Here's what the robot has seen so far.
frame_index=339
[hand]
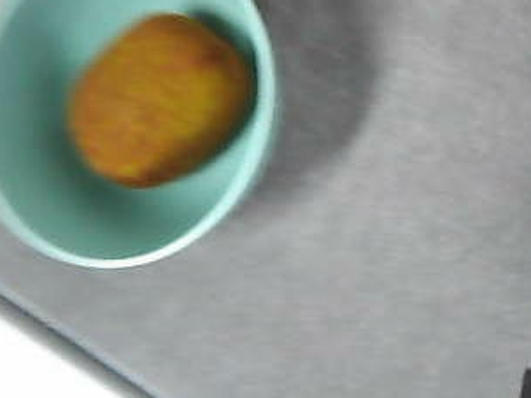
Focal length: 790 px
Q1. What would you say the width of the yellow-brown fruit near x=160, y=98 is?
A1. Roughly 6.9 centimeters.

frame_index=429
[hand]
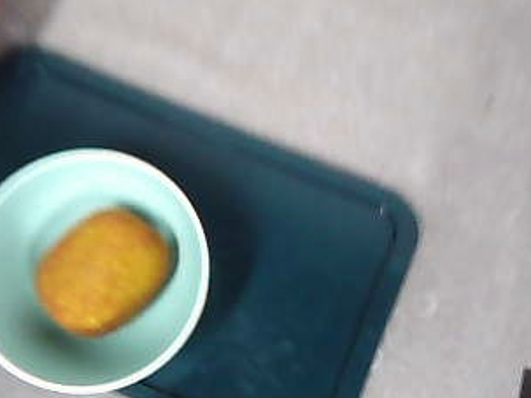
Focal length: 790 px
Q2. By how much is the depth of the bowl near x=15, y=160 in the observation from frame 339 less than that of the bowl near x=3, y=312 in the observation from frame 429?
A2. 9.4 centimeters.

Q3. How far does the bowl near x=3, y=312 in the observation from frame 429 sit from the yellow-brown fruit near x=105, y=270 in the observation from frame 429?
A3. Roughly 5.6 centimeters.

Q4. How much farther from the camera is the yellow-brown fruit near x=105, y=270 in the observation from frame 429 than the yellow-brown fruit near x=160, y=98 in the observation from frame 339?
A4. 11.8 centimeters.

